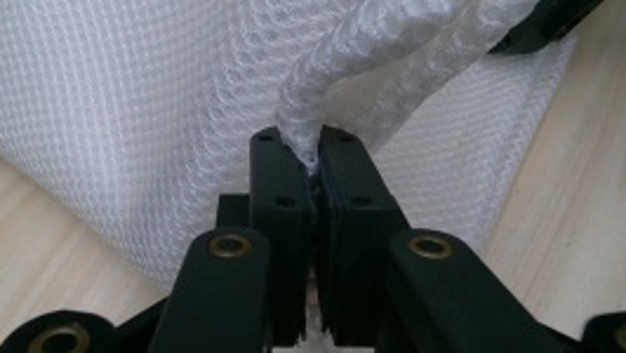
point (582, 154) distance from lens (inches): 8
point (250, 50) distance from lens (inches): 5
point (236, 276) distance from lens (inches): 3
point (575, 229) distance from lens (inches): 7
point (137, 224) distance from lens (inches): 6
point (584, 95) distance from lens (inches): 8
